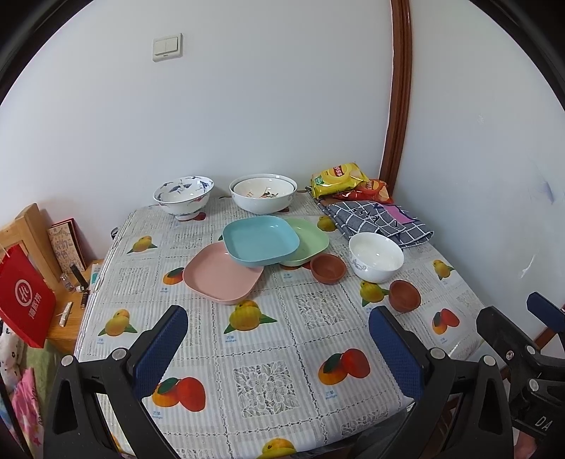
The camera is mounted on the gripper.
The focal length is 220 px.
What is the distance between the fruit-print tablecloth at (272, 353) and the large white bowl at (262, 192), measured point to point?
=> 514 mm.
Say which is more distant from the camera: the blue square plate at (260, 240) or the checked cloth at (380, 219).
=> The checked cloth.
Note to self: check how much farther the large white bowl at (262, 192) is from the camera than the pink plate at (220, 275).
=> 273 mm.
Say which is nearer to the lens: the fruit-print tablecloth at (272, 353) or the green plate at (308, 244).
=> The fruit-print tablecloth.
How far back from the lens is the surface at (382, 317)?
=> 96 mm.
